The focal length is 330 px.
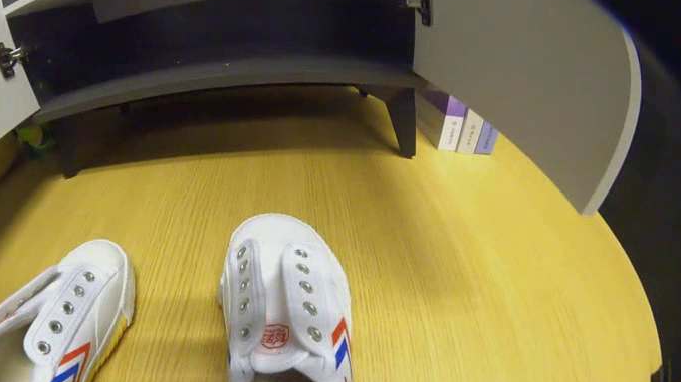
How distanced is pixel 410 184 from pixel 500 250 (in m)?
0.129

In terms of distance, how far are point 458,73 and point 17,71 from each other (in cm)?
46.6

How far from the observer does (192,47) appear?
446 millimetres

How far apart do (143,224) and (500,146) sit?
1.721 ft

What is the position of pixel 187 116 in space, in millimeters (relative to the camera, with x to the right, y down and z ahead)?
(-245, -153, 491)

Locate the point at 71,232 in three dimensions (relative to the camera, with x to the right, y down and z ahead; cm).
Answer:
(-29.2, 3.8, 26.3)

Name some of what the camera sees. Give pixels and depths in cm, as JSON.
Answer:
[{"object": "shoe cabinet", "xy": [218, 72], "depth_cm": 30.2}, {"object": "wooden floor", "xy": [479, 288], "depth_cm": 25.9}]

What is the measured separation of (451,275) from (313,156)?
8.82 inches

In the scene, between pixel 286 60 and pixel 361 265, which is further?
pixel 286 60

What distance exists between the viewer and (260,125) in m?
0.462

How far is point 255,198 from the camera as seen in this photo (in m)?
0.327

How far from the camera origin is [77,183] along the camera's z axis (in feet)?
1.099

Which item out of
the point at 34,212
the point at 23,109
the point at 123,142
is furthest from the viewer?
the point at 123,142

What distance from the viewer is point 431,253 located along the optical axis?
286 millimetres

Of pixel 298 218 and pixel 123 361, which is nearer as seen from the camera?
pixel 123 361

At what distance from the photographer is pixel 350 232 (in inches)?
11.69

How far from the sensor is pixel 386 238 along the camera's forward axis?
0.970 ft

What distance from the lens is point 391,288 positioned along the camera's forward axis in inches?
9.85
